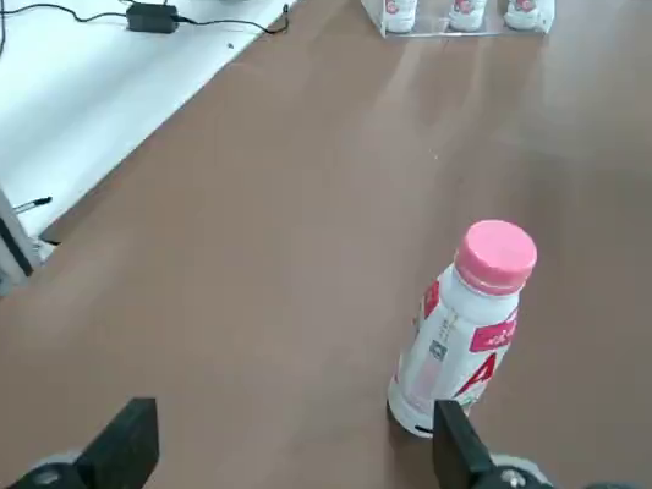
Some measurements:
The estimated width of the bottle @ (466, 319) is 5.6 cm.
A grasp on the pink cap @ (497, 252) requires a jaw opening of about 3.9 cm.
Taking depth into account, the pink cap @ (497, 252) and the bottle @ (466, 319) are 4.5 cm apart.
